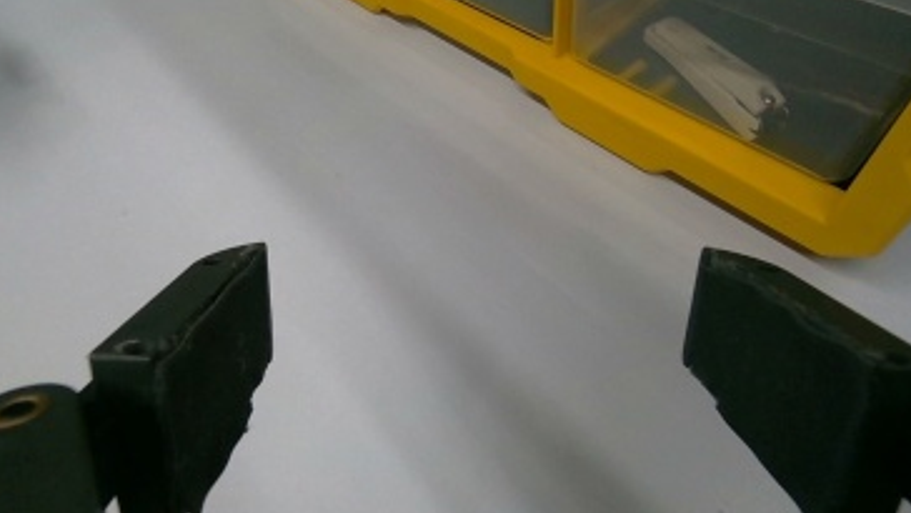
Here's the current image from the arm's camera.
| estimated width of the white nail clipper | 1.7 cm |
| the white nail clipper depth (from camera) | 18.1 cm |
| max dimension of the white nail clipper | 4.9 cm |
